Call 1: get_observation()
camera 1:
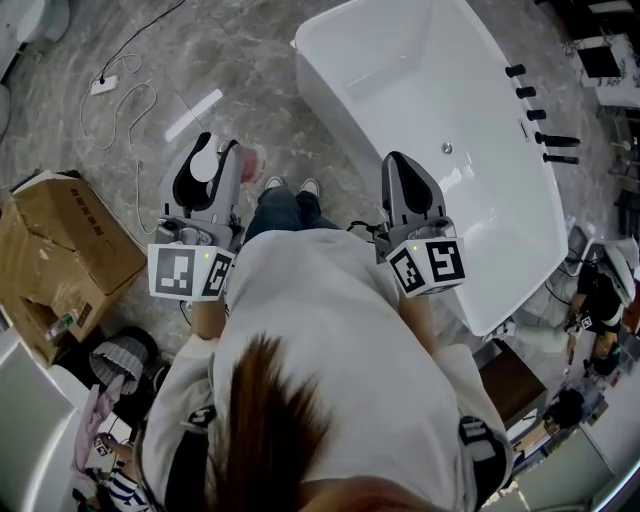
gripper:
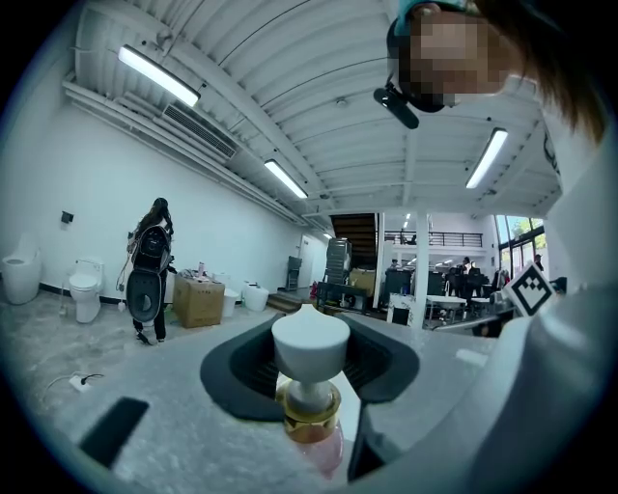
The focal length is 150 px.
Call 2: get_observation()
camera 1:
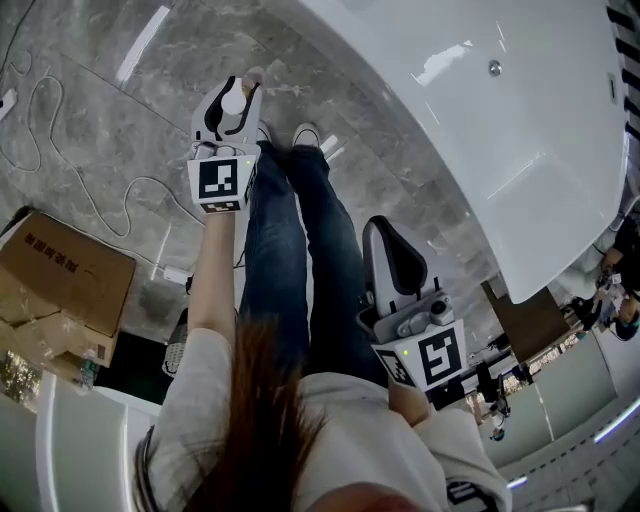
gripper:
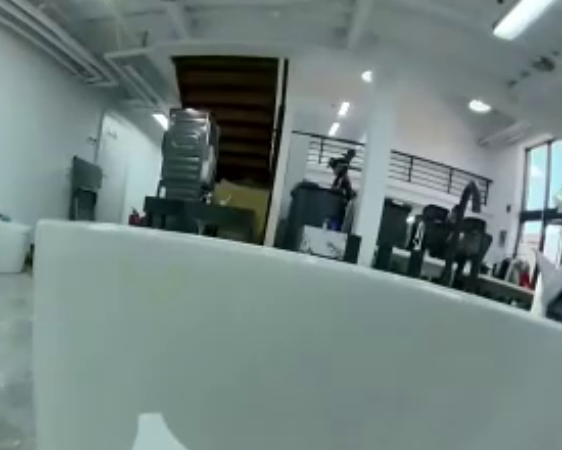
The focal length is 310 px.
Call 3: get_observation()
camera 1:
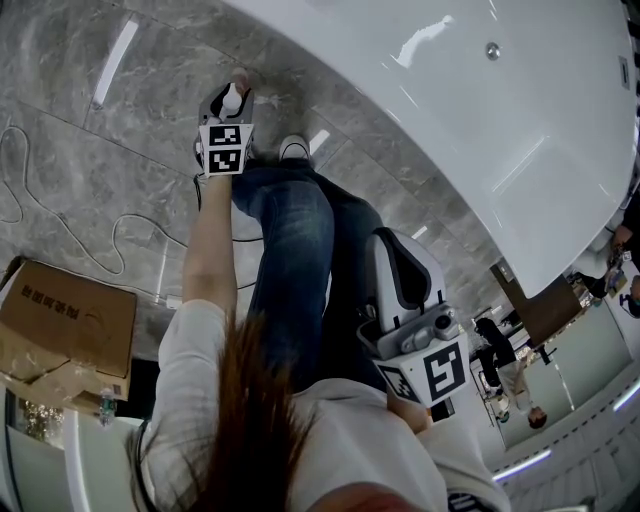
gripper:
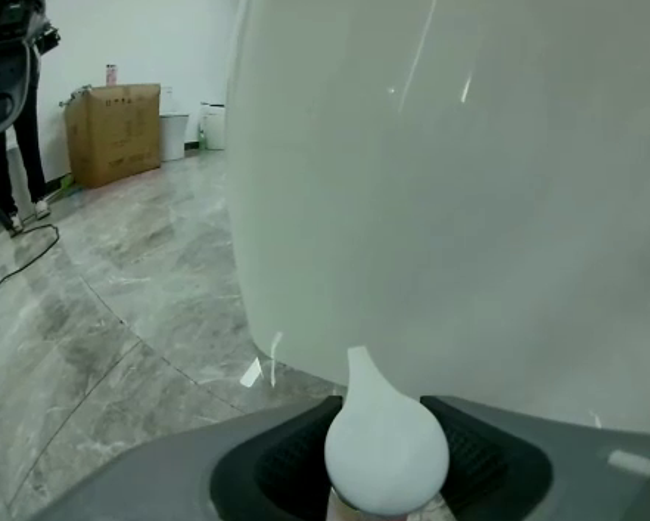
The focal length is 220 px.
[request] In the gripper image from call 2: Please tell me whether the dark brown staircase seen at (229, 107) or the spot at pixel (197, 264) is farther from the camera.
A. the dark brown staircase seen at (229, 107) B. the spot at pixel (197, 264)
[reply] A
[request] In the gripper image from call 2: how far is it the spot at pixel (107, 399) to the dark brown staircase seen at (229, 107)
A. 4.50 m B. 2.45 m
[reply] A
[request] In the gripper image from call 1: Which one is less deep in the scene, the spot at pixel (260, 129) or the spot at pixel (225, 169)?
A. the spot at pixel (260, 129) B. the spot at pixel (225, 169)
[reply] A
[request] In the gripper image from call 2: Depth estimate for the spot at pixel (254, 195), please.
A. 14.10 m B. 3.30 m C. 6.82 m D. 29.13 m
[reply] B
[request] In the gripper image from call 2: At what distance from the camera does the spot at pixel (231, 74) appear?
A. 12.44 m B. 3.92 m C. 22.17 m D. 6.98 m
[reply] B
